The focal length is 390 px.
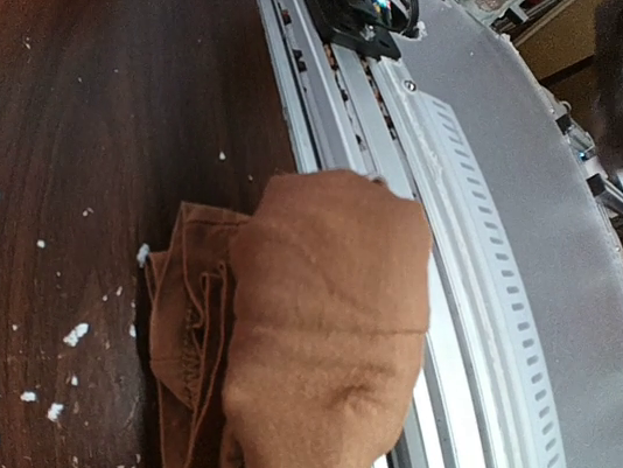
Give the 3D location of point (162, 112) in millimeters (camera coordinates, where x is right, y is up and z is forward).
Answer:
(-58, 48, 142)

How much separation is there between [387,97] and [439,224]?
9.2cm

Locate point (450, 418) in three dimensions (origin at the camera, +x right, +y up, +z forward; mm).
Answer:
(63, -81, 154)

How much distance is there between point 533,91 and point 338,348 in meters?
0.641

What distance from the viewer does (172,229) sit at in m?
0.124

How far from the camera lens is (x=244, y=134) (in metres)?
0.160

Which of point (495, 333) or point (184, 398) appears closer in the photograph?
point (184, 398)

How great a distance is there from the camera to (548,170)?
38.6cm

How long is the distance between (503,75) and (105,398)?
0.551 metres

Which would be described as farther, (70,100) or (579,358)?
(579,358)

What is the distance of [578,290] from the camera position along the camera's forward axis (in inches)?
11.65

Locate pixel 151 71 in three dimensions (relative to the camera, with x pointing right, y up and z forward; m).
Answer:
(-0.067, 0.069, 0.147)

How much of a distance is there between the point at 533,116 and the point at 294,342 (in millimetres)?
521

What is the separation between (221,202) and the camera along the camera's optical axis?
0.456ft

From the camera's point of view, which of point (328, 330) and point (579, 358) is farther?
point (579, 358)

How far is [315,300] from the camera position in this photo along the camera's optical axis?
7.8 cm

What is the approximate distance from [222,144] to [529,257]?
0.226 m

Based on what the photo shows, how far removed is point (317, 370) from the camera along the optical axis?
0.075 m

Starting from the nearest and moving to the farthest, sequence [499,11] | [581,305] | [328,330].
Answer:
[328,330]
[581,305]
[499,11]

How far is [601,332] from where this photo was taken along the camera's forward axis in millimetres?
300

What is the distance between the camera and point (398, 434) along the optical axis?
0.250ft

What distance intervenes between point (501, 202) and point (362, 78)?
13.2cm

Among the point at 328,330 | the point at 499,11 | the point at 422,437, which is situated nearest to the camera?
the point at 328,330
